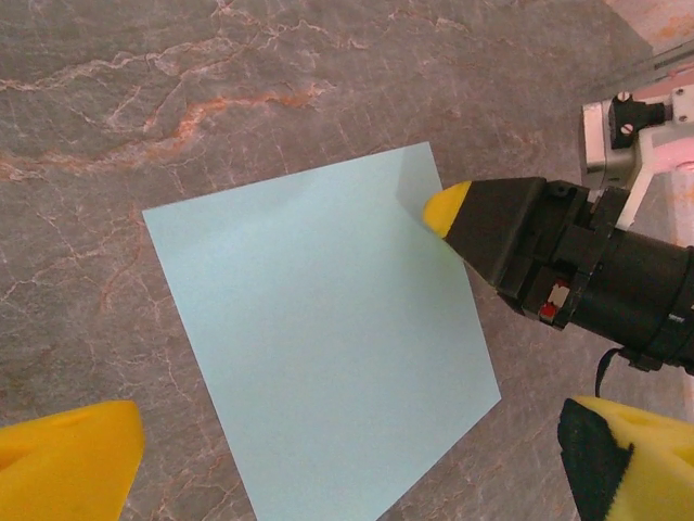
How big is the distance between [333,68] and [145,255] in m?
0.152

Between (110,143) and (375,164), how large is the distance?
0.480 feet

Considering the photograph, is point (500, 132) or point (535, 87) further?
point (535, 87)

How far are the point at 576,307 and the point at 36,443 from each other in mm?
222

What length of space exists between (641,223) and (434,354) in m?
0.419

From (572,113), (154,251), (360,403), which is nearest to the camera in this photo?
(154,251)

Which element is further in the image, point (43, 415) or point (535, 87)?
point (535, 87)

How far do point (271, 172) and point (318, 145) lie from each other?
35mm

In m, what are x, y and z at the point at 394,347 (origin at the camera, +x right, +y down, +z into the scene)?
(0.032, 0.052, 0.258)

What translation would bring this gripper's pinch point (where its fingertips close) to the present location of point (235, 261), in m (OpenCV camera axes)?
(-0.051, -0.035, 0.109)

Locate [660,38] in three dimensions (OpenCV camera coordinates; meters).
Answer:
(0.453, -0.317, 0.602)

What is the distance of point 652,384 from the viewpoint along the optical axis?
503mm

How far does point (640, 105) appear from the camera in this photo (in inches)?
8.58

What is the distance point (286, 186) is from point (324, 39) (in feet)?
0.311

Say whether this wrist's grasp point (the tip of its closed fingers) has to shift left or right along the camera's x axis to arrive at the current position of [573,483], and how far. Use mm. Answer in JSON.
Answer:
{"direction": "right", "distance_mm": 47}

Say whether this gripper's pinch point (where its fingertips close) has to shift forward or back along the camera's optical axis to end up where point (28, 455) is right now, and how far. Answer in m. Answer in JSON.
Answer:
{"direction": "back", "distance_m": 0.025}

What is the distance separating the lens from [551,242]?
21.3 cm

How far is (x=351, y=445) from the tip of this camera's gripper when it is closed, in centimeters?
15.4

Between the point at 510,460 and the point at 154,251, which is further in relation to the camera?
the point at 510,460

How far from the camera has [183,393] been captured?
0.599 feet

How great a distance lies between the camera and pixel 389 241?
26.3cm

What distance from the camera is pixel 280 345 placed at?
212 mm

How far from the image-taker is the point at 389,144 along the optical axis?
27.1cm

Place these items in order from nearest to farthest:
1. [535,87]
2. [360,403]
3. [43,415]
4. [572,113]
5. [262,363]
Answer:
[43,415]
[262,363]
[360,403]
[535,87]
[572,113]

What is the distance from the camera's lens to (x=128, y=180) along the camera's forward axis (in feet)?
0.580

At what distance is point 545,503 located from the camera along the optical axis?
13.49 inches

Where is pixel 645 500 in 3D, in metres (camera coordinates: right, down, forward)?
(0.048, 0.038, 0.067)
